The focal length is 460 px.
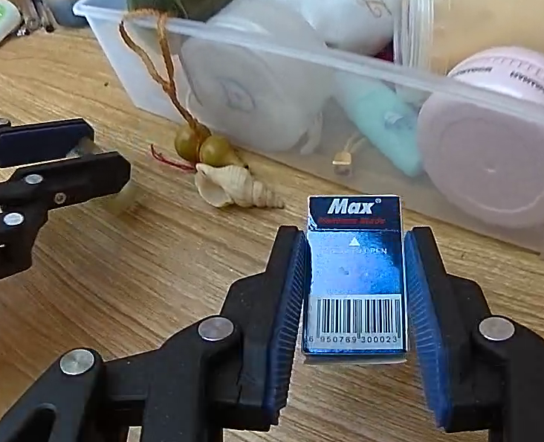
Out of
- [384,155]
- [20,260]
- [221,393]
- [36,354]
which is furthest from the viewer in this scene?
[36,354]

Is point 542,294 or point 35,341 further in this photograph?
point 35,341

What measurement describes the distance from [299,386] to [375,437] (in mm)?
32

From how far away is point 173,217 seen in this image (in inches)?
8.30

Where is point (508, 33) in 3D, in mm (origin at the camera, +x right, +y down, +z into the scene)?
(88, -68, 144)

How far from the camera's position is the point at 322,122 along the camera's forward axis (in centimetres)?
16.4

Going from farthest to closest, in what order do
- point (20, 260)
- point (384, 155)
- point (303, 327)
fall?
point (384, 155) → point (20, 260) → point (303, 327)

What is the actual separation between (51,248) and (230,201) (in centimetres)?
10.0

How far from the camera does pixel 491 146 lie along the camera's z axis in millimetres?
121

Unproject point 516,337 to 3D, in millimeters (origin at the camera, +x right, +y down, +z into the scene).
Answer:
(43, 23, 74)

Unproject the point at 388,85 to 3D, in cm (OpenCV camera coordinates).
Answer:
(3.3, -3.9, 12.5)

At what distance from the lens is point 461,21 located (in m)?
0.143

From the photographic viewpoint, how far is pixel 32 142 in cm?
19.7

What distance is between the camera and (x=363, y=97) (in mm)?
137

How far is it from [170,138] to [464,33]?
0.523 feet

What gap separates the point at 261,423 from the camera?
0.076m

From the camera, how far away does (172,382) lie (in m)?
0.073

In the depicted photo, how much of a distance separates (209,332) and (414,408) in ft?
0.296

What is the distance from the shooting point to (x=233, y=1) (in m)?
0.198

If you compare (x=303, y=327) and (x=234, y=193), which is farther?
(x=234, y=193)

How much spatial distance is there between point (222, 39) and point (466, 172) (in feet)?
0.317
